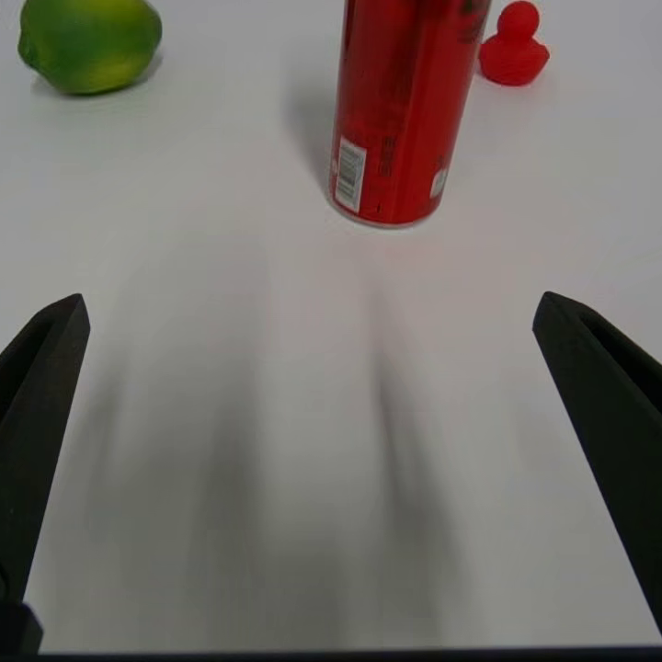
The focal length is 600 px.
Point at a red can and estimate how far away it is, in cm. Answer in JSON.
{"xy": [410, 38], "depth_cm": 22.4}
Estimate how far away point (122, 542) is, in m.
0.186
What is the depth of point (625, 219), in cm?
30.1
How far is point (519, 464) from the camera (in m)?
0.206
